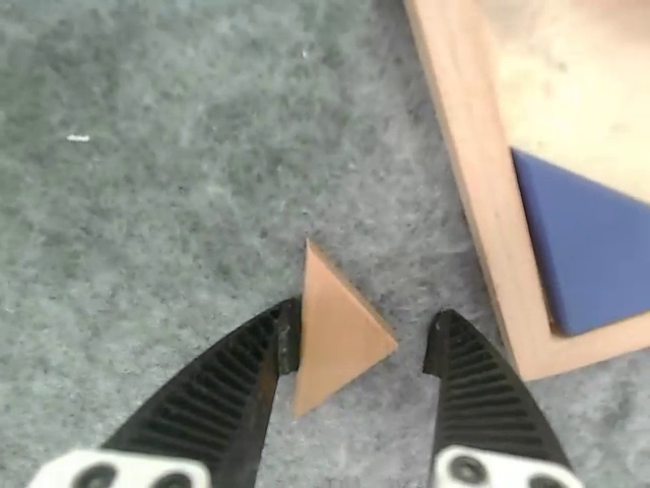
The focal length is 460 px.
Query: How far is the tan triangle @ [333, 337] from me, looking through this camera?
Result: Around 0.112 meters.
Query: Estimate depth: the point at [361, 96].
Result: Its depth is about 0.096 meters.
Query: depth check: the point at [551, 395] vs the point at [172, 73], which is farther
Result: The point at [551, 395] is further.
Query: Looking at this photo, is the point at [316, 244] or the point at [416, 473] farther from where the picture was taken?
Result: The point at [416, 473].
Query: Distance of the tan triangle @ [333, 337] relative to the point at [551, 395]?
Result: My estimate is 0.066 meters.
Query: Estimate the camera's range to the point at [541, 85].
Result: Roughly 0.093 meters from the viewpoint.
